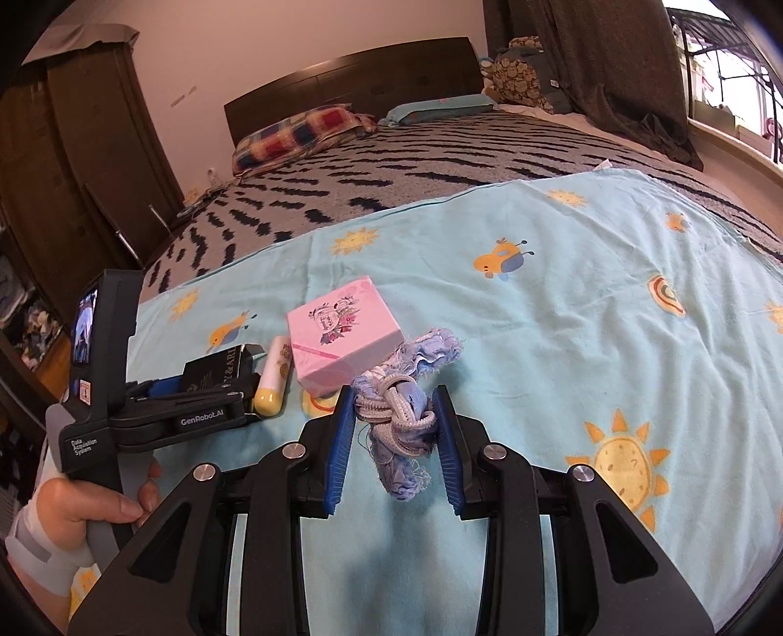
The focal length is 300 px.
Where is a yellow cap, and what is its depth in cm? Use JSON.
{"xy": [267, 401], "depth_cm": 19.3}
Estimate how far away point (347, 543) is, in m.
0.118
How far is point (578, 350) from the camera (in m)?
0.162
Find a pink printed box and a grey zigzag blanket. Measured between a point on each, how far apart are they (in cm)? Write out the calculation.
Pink printed box: pixel (343, 338), depth ≈ 19.7 cm
Grey zigzag blanket: pixel (416, 162), depth ≈ 59.6 cm
Offset across the image ≈ 37.3 cm
Depth offset = 59.6 - 19.7 = 39.9 cm
Straight-line distance = √(offset across the image² + depth offset²) = √(37.3² + 39.9²) = 54.6 cm
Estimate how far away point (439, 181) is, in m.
0.457
